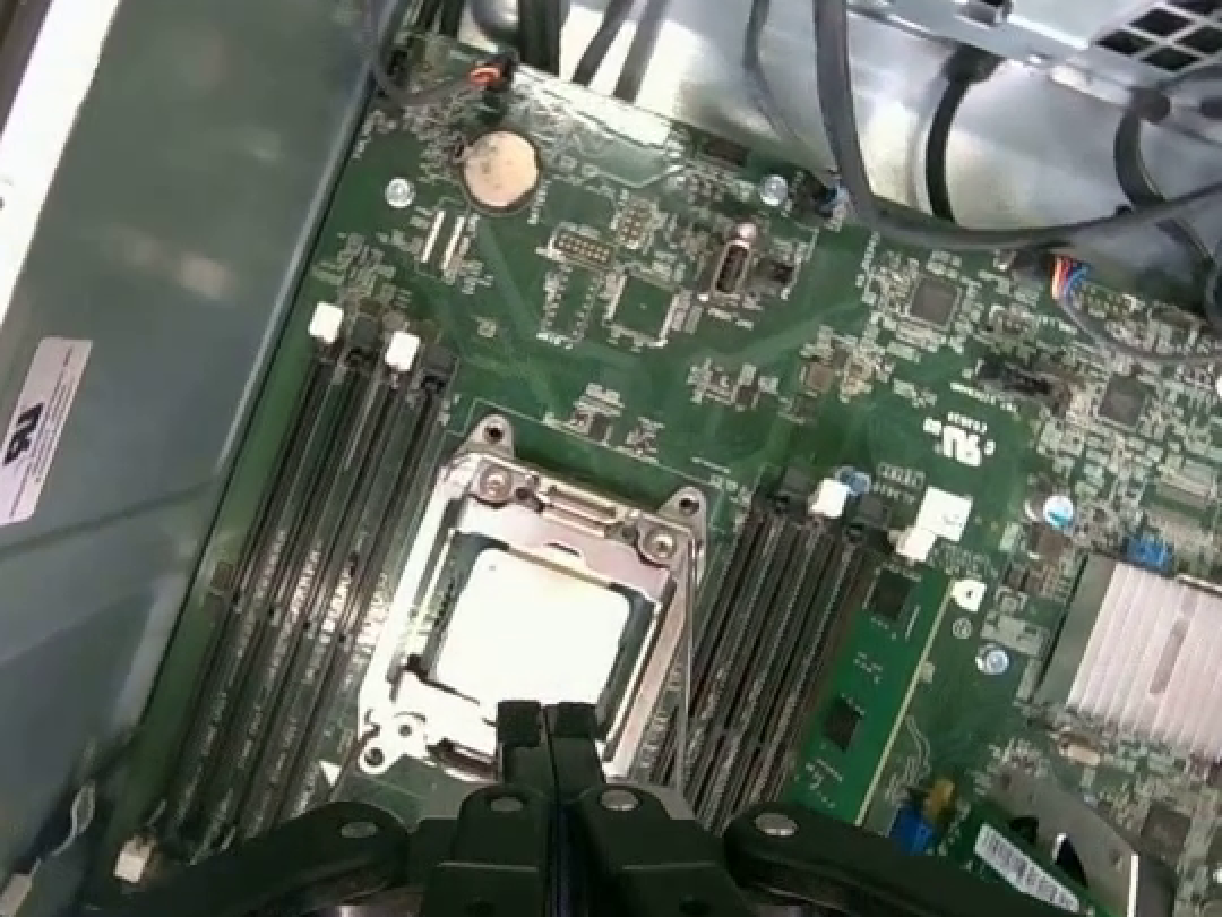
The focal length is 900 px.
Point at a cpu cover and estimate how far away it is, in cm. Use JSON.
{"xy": [555, 519], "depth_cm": 23.6}
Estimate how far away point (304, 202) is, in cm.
22.7
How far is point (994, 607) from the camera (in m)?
0.243
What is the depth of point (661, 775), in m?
0.241
